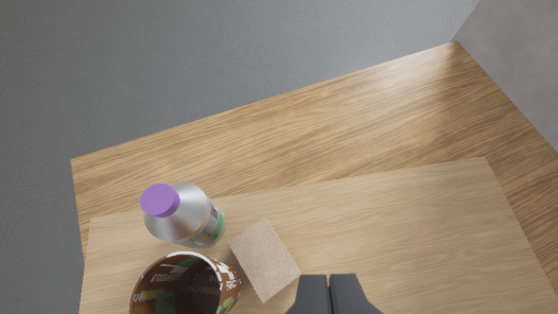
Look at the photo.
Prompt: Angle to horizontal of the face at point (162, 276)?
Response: Around 88 degrees.

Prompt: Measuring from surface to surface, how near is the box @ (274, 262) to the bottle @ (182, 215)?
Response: Around 0.02 m.

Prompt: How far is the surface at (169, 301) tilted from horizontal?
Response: Around 88 degrees.

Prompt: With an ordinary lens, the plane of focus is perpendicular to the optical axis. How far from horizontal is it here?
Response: Around 26 degrees.

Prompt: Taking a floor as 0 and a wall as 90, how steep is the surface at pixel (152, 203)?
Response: Around 0 degrees.

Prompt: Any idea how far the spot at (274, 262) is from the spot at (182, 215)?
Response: Around 0.13 m.

